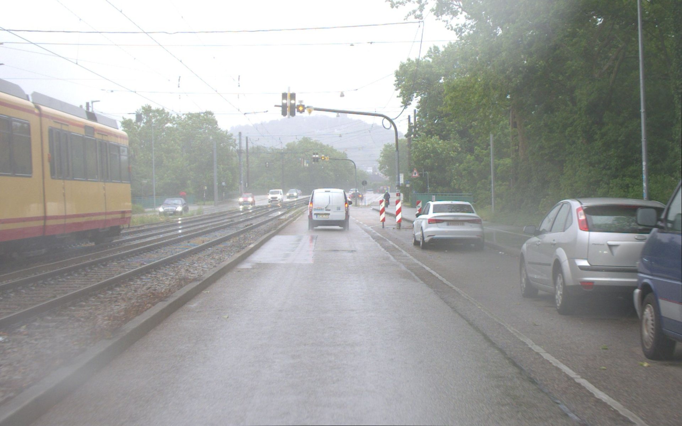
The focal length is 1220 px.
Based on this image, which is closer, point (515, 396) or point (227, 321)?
point (515, 396)

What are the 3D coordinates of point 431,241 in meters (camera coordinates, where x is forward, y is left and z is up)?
(34.79, -2.65, -0.93)

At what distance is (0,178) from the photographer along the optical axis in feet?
73.2

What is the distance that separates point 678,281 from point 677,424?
2750 mm

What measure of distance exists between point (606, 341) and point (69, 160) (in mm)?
17695

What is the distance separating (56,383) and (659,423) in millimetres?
4293

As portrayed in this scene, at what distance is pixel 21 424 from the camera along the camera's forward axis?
25.0ft

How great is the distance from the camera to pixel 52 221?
2605 centimetres

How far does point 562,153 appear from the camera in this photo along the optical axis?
4525 centimetres

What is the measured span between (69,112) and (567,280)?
16124 mm

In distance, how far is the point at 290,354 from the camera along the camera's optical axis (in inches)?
452

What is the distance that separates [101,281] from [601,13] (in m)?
24.5

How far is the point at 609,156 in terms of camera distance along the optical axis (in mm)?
39361

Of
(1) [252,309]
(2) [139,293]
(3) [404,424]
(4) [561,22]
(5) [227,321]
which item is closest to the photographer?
(3) [404,424]

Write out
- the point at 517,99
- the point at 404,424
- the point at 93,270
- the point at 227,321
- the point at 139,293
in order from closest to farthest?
the point at 404,424, the point at 227,321, the point at 139,293, the point at 93,270, the point at 517,99

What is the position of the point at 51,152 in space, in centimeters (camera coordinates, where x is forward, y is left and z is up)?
(2623, 619, 121)

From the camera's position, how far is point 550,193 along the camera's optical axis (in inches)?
1879

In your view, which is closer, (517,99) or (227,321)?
(227,321)

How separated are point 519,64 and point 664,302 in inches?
1433

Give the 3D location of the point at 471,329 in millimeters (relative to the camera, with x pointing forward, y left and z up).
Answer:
(13846, -1515, -1362)

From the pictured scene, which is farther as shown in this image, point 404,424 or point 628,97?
point 628,97

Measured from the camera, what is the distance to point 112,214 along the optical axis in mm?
32815

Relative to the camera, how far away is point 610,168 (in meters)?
39.1
